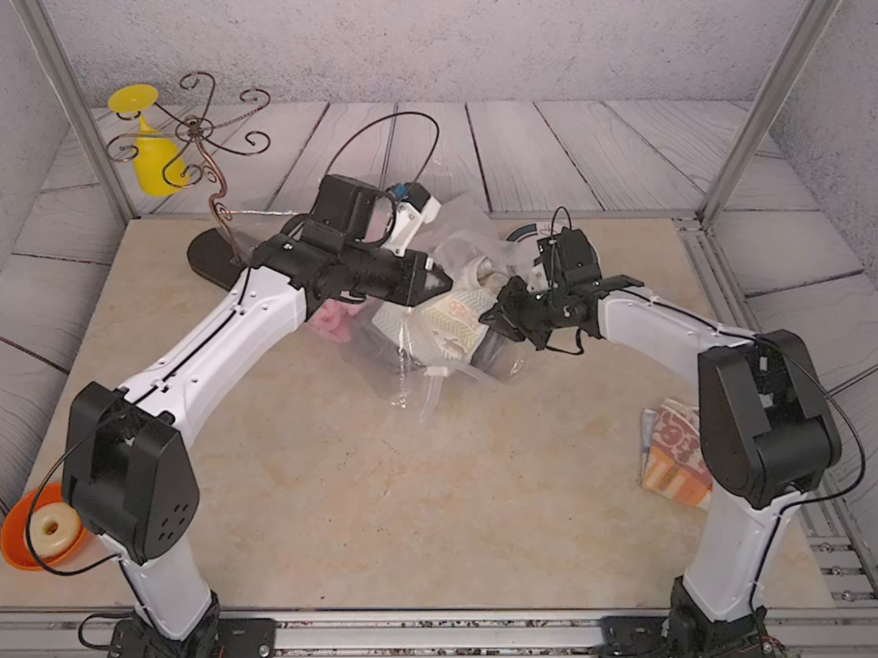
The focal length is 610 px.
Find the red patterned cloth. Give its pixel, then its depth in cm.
(672, 464), 87.2 cm
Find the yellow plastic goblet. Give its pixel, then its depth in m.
(161, 167), 0.850 m
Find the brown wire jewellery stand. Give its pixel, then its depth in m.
(189, 166), 0.857 m
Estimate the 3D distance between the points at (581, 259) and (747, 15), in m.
0.525
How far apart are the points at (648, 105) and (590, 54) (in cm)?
16.4
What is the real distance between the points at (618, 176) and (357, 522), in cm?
81.5
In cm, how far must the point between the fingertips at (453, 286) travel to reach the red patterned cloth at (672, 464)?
41.9
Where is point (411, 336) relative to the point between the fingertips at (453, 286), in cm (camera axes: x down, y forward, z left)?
7.0, 4.0, 5.3
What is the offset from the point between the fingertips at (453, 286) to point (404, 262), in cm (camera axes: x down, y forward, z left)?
-3.1, -7.4, 6.5
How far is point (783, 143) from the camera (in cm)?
104.8
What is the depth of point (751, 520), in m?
0.541
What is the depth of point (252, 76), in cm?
104.4
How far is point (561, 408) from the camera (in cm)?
96.3
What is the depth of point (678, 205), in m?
1.267
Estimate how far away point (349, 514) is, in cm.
86.1
